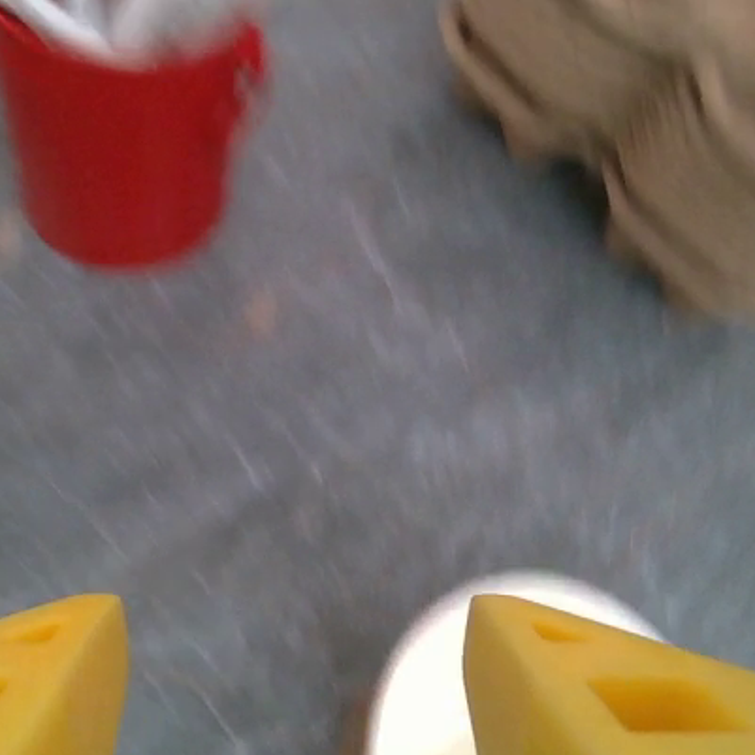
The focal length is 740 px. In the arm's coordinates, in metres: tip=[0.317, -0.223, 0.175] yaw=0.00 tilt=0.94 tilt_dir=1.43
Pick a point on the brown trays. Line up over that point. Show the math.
Brown trays: pixel (671, 147)
Spot straight below the gripper: (204, 696)
Gap right in the picture ≈ 0.167 m
Gap up in the picture ≈ 0.192 m
Picture right, in the arm's axes = (cos(yaw), sin(yaw)) = (cos(0.00), sin(0.00)) = (1.000, 0.000)
Picture up, in the arm's axes = (-sin(yaw), cos(yaw)) = (0.000, 1.000)
Move = gap right × picture right + gap up × picture up = 0.167 × (1.000, 0.000) + 0.192 × (0.000, 1.000) = (0.167, 0.192) m
Target = tip + move = (0.317, -0.223) + (0.167, 0.192) = (0.484, -0.031) m
Length of the move = √(0.167² + 0.192²) = 0.254 m
Lined up before moving (within 0.02 m)? 0.254 ≥ 0.02, so no
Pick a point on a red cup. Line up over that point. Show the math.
Red cup: pixel (123, 138)
Spot straight below the gripper: (204, 696)
Gap right in the picture ≈ -0.040 m
Gap up in the picture ≈ 0.164 m
Picture right, in the arm's axes = (cos(yaw), sin(yaw)) = (cos(0.00), sin(0.00)) = (1.000, 0.000)
Picture up, in the arm's axes = (-sin(yaw), cos(yaw)) = (0.000, 1.000)
Move = gap right × picture right + gap up × picture up = -0.040 × (1.000, 0.000) + 0.164 × (0.000, 1.000) = (-0.040, 0.164) m
Target = tip + move = (0.317, -0.223) + (-0.040, 0.164) = (0.277, -0.059) m
Length of the move = √((-0.040)² + 0.164²) = 0.169 m
Lined up before moving (within 0.02 m)? 0.169 ≥ 0.02, so no
